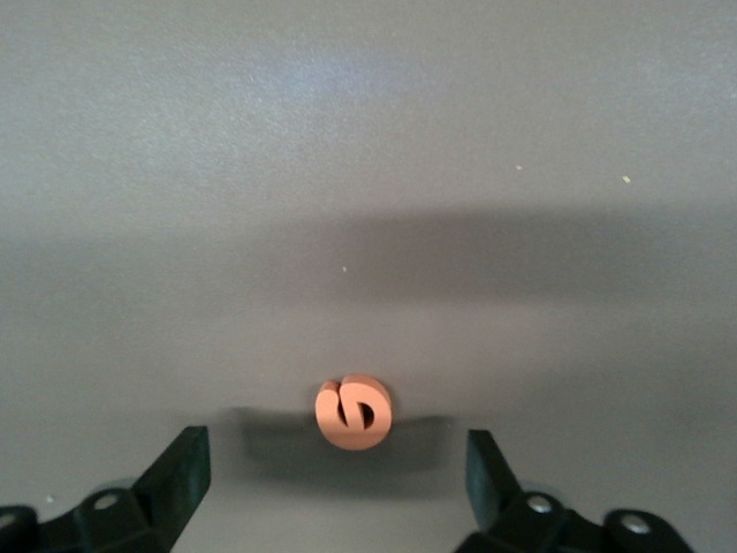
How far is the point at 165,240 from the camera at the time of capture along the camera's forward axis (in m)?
0.150

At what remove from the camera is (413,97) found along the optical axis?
0.448 ft

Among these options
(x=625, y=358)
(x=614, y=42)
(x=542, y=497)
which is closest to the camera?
(x=542, y=497)

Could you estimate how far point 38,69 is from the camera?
0.141 metres

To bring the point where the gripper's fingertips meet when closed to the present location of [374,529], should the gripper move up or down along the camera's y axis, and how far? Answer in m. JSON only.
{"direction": "down", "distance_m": 0.037}

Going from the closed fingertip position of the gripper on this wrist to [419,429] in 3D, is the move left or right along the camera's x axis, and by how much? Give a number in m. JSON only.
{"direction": "right", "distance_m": 0.028}

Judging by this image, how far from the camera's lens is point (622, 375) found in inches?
5.97

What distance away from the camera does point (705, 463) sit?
0.515 feet

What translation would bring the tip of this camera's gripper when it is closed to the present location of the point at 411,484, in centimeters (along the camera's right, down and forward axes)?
(2.6, 1.7, 0.1)

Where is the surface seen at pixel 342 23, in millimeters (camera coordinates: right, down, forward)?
(-9, -77, 133)

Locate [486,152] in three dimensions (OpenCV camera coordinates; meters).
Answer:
(0.036, -0.039, 0.139)

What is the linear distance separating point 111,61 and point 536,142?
0.445 ft

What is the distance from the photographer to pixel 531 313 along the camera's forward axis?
0.149 metres

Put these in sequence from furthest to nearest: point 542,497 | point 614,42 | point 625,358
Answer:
1. point 625,358
2. point 614,42
3. point 542,497

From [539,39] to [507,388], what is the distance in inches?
4.41

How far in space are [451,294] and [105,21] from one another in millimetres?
139

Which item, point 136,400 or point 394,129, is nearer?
point 394,129

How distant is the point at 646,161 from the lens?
0.137m

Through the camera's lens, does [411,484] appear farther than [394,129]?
Yes

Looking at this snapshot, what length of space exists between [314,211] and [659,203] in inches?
4.30

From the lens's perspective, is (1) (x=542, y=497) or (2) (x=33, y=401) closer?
(1) (x=542, y=497)

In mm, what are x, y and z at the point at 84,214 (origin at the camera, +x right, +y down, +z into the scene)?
(-97, -22, 150)

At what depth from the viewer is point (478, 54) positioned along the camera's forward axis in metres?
0.133

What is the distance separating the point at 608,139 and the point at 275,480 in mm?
165

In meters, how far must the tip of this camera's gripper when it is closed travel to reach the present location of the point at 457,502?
0.049

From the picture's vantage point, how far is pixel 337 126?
14.0 cm

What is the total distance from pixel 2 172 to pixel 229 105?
8.2cm
